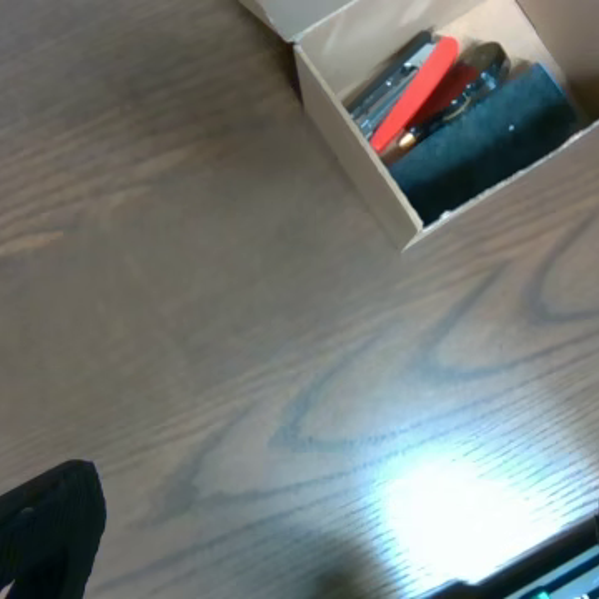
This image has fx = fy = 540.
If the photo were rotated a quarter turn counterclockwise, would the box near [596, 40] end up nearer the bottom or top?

top

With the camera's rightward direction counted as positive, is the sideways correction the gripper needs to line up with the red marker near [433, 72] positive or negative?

positive

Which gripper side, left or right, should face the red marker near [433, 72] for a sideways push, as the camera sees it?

right

